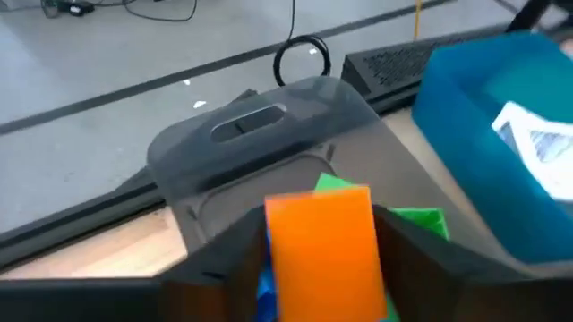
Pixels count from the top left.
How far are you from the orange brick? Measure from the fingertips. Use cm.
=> 2.6 cm
